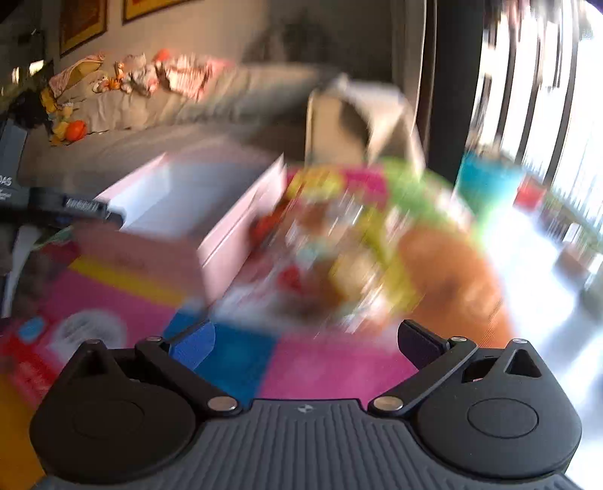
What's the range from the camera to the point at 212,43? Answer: 120.5 cm
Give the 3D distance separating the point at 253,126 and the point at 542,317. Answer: 155.7 cm
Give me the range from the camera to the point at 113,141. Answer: 108.7 cm
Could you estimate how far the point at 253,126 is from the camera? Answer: 106.6 cm
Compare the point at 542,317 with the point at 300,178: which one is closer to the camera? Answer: the point at 300,178
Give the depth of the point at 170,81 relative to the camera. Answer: 112.7 cm
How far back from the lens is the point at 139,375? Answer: 7.7 cm
